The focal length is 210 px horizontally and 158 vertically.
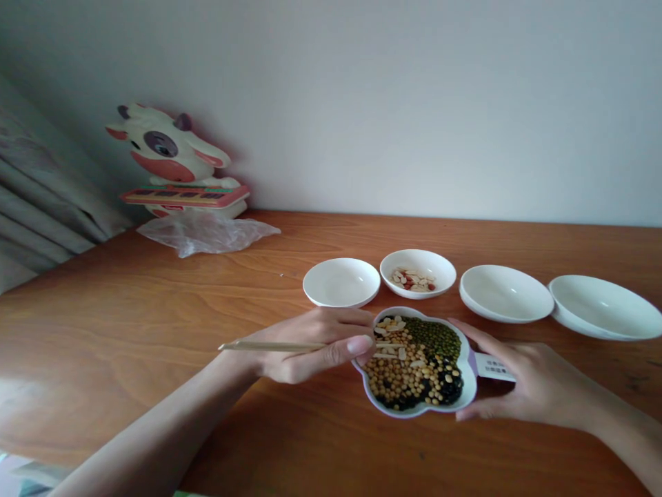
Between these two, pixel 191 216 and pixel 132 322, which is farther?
pixel 191 216

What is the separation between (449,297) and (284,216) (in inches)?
18.23

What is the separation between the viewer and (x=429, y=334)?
26.5cm

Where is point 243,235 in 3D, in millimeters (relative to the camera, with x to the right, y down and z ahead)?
(-185, -38, 489)

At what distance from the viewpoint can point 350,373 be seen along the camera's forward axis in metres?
0.257

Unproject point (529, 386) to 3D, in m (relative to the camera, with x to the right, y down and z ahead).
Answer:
(0.189, 0.176, 0.178)

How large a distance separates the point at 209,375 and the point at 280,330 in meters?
0.078

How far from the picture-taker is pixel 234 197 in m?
0.548

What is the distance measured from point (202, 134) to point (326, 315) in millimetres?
563

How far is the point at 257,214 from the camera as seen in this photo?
616 millimetres

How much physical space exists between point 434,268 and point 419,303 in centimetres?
8.5

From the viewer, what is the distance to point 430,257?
13.38 inches

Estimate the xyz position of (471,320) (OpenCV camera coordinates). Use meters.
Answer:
(0.214, 0.146, 0.299)

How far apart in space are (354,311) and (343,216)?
403 mm

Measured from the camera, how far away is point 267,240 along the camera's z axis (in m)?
0.516

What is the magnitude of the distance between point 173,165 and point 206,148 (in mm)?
98

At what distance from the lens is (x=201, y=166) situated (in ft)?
1.733

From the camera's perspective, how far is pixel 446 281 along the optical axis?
0.326 m

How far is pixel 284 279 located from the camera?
415mm
